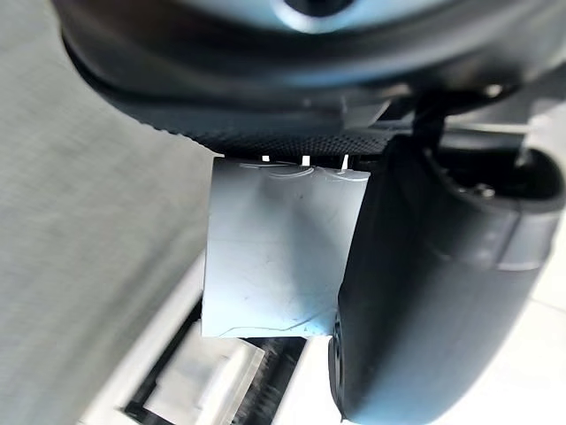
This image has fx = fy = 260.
Question: Tell me how far into the scene pixel 518,32 sits, measured from the camera. In centimeters, please.
Answer: 3.5 cm

Question: How far away does pixel 357,351 sit from the point where this was shot? In centimeters, please.
Answer: 6.4 cm

Question: Camera-to-pixel 424,223 range? In centimeters, please.
Answer: 4.1 cm

